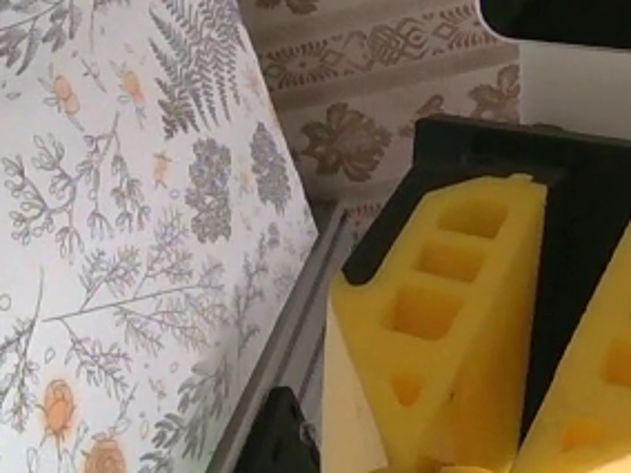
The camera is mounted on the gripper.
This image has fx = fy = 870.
- Please tell me the depth of the spot at x=272, y=292 as seen from the camera. Give it in cm. Use a full sentence.
- The spot at x=272, y=292 sits 55.9 cm from the camera.
- Is the spot at x=538, y=220 farther from the camera than the spot at x=194, y=200, or is it the other way around? Use a full sentence.
- Of the spot at x=538, y=220 and the spot at x=194, y=200, the one sitting further away is the spot at x=194, y=200.
- Checking: how far is the spot at x=203, y=18 from my camera right now, in cm? Use a full sentence.
- The camera's distance to the spot at x=203, y=18 comes out to 52.8 cm.
- Camera-to-spot at x=132, y=465 range, in cm? Use a full sentence.
- The spot at x=132, y=465 appears at a camera distance of 38.9 cm.
- Which is the more faraway one, the spot at x=107, y=34 or the spot at x=343, y=43? Use a full sentence.
- Between the spot at x=343, y=43 and the spot at x=107, y=34, the one that lies farther from the camera is the spot at x=343, y=43.
- How far do you reckon the spot at x=343, y=43 is from the spot at x=203, y=18, in cm? Use a full sentence.
- The straight-line distance between the spot at x=343, y=43 and the spot at x=203, y=18 is 14.4 cm.
